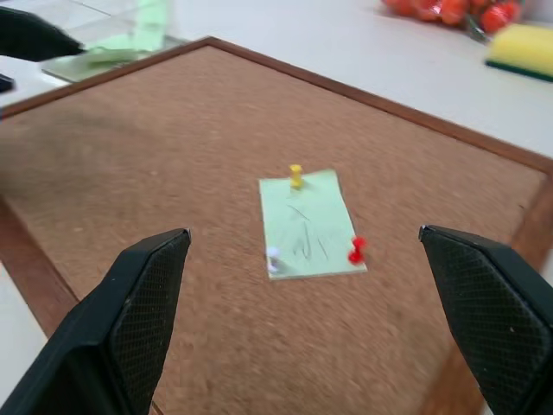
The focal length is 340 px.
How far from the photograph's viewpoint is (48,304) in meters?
0.158

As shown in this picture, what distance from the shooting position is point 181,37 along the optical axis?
17.60 inches

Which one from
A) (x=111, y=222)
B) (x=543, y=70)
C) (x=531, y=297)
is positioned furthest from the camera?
(x=543, y=70)

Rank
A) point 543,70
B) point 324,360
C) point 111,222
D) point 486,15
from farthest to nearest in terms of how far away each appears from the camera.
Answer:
1. point 486,15
2. point 543,70
3. point 111,222
4. point 324,360

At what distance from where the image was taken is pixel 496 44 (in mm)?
364

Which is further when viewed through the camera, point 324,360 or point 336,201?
point 336,201

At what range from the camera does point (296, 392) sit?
130 millimetres

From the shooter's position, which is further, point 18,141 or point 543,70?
point 543,70

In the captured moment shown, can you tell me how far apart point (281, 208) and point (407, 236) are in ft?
0.237

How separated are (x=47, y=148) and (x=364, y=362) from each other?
0.840 ft

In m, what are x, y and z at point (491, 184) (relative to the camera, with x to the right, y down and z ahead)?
(0.142, -0.015, 0.217)

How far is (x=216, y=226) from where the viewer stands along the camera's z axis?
19.3 centimetres

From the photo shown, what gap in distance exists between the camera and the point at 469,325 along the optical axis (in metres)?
0.077

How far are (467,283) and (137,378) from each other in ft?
0.245

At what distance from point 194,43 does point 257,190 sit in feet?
0.866

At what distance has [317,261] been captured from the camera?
0.572 feet

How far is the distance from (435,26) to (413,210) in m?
0.406

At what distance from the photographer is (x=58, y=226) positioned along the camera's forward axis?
0.635 feet

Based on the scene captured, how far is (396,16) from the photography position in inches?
19.96

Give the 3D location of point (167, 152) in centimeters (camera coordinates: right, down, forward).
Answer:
(-7.5, -3.9, 24.4)

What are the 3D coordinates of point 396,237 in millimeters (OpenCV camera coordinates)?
(68, 16, 186)

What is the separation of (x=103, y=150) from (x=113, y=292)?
0.211 meters
